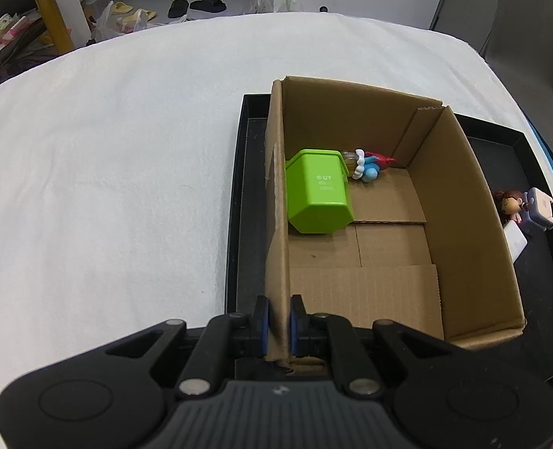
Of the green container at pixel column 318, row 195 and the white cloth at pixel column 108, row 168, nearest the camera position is the green container.
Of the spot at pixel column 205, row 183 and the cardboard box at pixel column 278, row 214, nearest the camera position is the cardboard box at pixel column 278, row 214.
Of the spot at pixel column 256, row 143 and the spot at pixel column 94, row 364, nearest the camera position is the spot at pixel column 94, row 364.
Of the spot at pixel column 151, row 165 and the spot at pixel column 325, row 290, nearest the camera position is the spot at pixel column 325, row 290.
